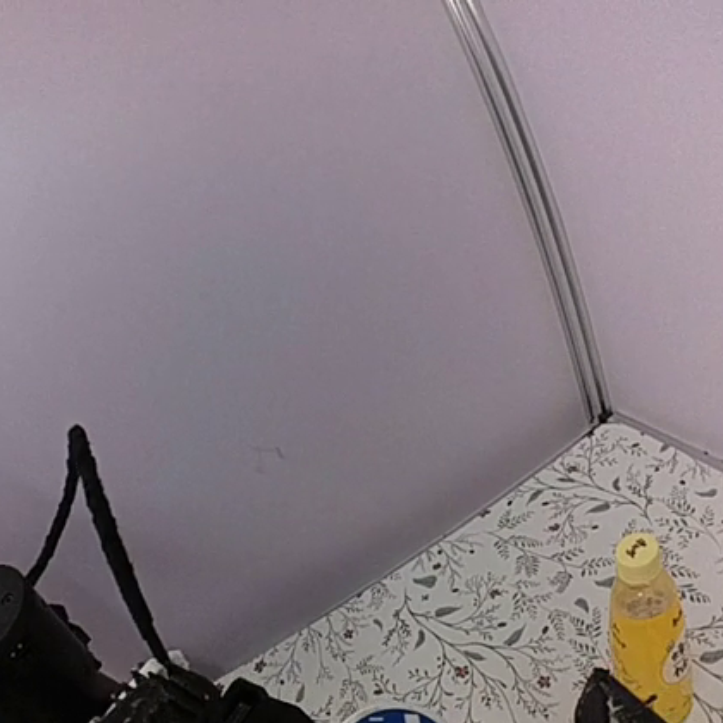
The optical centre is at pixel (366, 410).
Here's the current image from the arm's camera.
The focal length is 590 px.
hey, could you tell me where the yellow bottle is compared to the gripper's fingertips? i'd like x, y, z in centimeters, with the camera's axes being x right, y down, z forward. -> (20.1, 12.6, 26.2)
